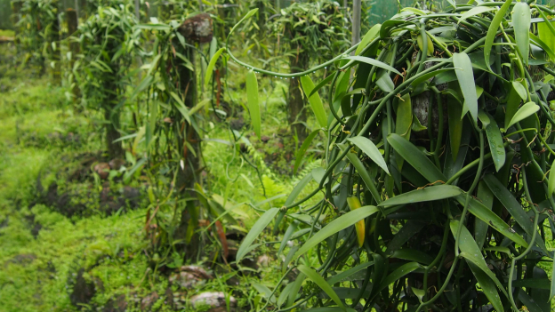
> Q: distance between the spot at pixel [374, 44] and the long green leaf seen at [336, 228] in metres?
I get 0.4 metres.
> Guess how far the long green leaf seen at [336, 228] is from the lens. Report lengths in metres.
Somewhere near 1.2 metres.
> Could you check if the spot at pixel [417, 213] is closer to the camera than 2 metres? Return a boolean.
True
> what depth is the spot at pixel [466, 135] at
Report lengths in metres.
It's roughly 1.2 metres from the lens.
> Where along the depth axis is the spot at pixel [405, 54], counting from the camera in metres?
Around 1.3 metres.
